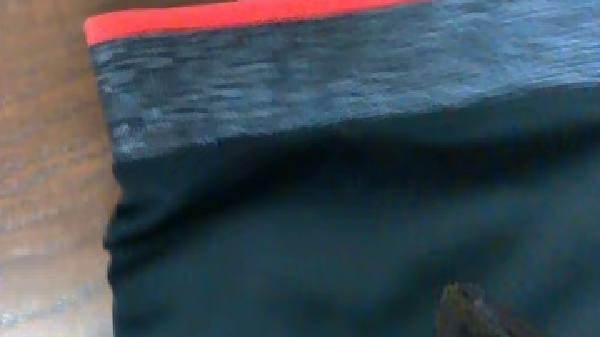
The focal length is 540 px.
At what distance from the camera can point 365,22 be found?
0.184 metres

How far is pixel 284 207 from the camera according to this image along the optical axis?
0.607 ft

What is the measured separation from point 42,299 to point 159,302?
0.039 meters

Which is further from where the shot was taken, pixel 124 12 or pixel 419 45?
pixel 419 45

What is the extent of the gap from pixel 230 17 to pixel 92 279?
0.099 meters

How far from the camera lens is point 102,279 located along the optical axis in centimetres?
17.7

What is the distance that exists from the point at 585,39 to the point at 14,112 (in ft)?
0.629

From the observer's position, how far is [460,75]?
0.191 metres

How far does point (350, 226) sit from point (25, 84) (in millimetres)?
119

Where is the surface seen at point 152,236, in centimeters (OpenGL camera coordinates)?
(-4.9, -2.3, -17.7)

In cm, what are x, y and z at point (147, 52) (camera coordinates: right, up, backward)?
(-4.8, 3.7, -16.5)

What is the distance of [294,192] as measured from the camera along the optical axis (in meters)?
0.186

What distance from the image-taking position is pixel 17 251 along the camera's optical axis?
0.169m

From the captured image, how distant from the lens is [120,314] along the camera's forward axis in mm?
178

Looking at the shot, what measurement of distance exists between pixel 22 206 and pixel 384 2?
0.139 meters

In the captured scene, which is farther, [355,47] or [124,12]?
[355,47]

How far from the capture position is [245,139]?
17.9 cm

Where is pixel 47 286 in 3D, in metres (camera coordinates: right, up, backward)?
(-0.084, -0.039, -0.172)

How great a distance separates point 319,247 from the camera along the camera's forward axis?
18.6 cm

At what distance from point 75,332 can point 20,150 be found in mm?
63

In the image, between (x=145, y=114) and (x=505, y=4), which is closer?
(x=145, y=114)
